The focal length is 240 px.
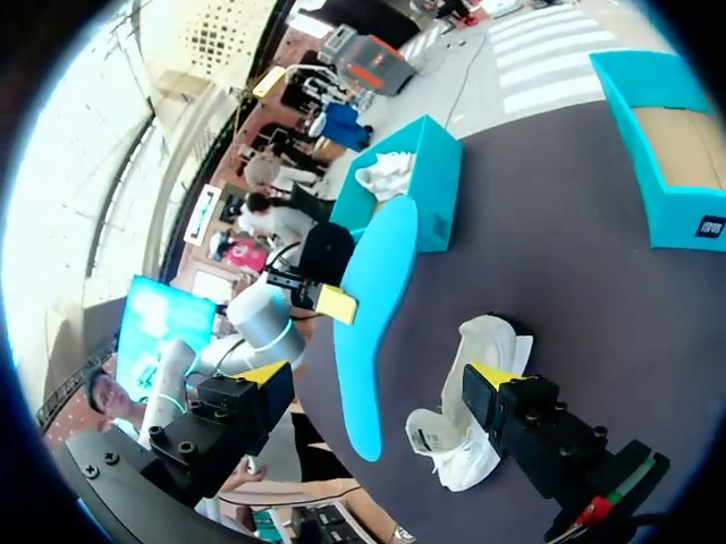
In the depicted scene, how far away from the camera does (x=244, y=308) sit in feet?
1.239

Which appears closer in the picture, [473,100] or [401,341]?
[401,341]

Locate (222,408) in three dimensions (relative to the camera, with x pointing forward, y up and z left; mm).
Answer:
(57, -42, 51)

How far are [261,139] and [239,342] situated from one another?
696.2cm

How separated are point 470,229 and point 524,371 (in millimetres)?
296

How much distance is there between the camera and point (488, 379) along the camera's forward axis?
0.088 metres

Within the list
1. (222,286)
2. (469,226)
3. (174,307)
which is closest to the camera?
(469,226)

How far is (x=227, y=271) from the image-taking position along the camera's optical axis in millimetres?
5233

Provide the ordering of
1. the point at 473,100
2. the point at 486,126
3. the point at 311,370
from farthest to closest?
the point at 473,100 > the point at 486,126 > the point at 311,370

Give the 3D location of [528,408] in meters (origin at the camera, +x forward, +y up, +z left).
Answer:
(0.063, -0.046, -0.053)

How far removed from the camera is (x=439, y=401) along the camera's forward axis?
1.306 feet

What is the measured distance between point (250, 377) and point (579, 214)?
44.3 centimetres

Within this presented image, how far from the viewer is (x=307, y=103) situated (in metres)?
4.773

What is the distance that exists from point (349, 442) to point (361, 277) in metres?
0.585

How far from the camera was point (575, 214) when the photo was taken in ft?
0.916

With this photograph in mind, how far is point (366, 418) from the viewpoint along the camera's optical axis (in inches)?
7.36

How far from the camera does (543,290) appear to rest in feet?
1.006

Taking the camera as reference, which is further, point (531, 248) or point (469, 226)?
point (469, 226)

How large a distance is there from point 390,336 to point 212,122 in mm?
7055

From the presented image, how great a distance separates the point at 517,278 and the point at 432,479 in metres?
0.411

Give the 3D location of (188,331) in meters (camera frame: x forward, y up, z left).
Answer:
(1.075, -0.317, 1.141)

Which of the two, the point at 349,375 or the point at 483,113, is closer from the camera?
the point at 349,375

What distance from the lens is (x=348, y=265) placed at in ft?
0.777
